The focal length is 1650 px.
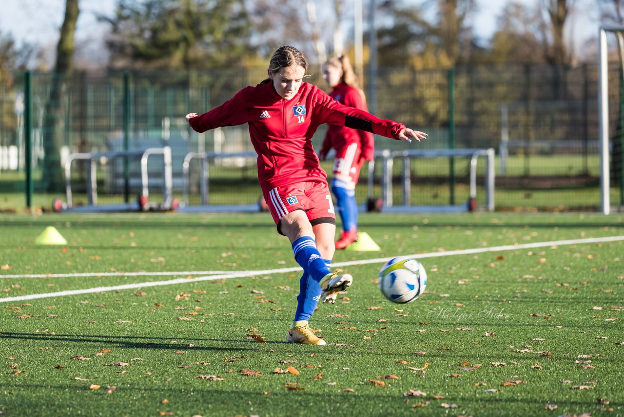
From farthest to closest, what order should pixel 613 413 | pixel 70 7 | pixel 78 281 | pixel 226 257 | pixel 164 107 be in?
pixel 70 7
pixel 164 107
pixel 226 257
pixel 78 281
pixel 613 413

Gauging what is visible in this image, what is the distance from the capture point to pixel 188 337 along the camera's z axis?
33.6ft

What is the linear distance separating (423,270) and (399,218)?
20922 mm

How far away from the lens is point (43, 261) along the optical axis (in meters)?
18.0

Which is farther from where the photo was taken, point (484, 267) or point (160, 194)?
point (160, 194)

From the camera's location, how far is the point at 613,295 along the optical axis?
13203 millimetres

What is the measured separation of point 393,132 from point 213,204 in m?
28.4

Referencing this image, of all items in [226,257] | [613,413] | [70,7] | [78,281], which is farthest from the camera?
[70,7]

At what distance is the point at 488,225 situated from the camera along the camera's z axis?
26.9m

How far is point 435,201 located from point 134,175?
773cm

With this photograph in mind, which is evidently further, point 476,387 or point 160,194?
point 160,194

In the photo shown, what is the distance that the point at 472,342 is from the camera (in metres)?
9.77

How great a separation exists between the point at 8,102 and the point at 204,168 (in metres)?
10.7

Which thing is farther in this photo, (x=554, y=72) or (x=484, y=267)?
(x=554, y=72)

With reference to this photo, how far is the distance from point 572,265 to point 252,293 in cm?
448

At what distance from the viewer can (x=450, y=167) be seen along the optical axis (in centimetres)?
3584

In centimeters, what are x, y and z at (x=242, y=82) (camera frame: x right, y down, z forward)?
(-169, -304, 3981)

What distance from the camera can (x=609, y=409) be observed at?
699cm

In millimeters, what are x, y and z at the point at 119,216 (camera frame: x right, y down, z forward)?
(-3794, 159, 32594)

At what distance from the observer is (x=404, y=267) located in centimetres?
976

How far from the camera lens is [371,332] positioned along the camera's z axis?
34.3ft

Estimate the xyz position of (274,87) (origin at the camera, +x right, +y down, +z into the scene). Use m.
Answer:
(-0.24, -0.77, 10.52)

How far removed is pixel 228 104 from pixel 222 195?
3143 centimetres
